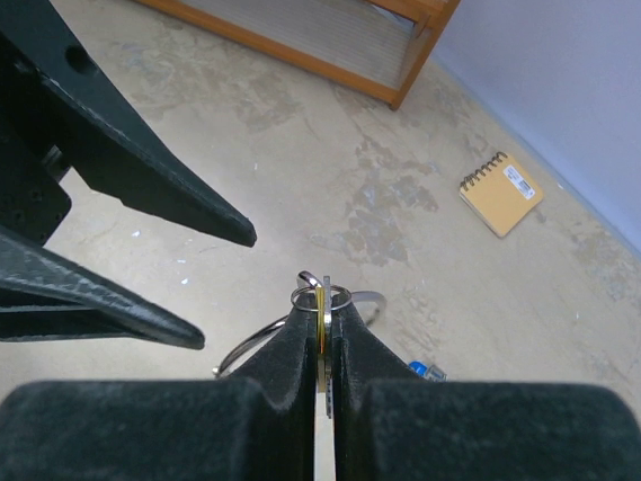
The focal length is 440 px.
Prompt: What's the range from the camera to the notebook at (502,193)?
Response: The distance between the lens and the notebook at (502,193) is 22.4 in.

Prompt: Report the depth value at the point at (393,350).
Response: The point at (393,350) lies at roughly 18.4 in from the camera.

Prompt: In this picture, how far from the camera is the point at (508,284)?
Response: The range from the camera to the point at (508,284) is 20.9 in.

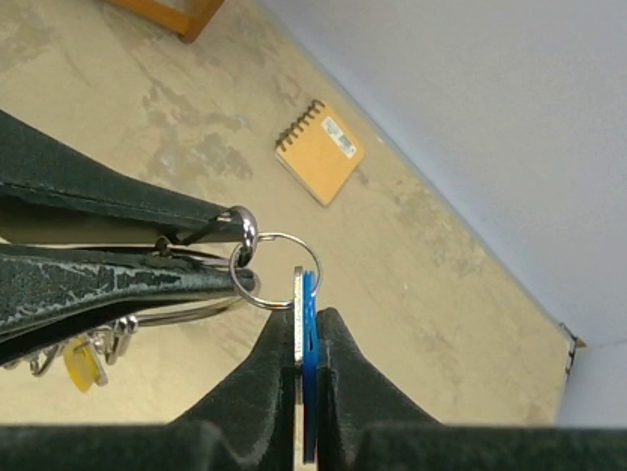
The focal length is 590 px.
Prompt: What's the range from the camera to the blue-tagged key at (311,327)?
Response: The distance between the lens and the blue-tagged key at (311,327) is 4.8 in.

Prompt: Report the depth value at the point at (266,270).
Response: The point at (266,270) lies at roughly 22.4 in from the camera.

Prompt: In this picture, how far from the camera is the point at (543,336)?
Response: The range from the camera to the point at (543,336) is 31.5 in.

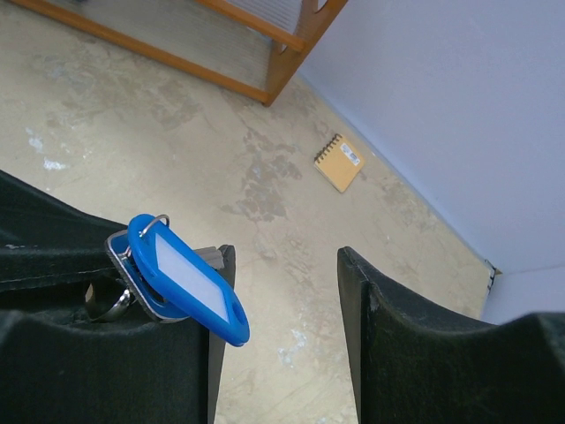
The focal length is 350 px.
Prompt: What's the range from the camera to the notebook at (340,163)?
Response: The distance between the lens and the notebook at (340,163) is 26.8 in.

Prompt: Report the depth value at the point at (545,124).
Response: The point at (545,124) lies at roughly 22.4 in from the camera.

Prompt: In this picture, how far from the camera is the point at (154,307)?
Response: The range from the camera to the point at (154,307) is 3.1 in.

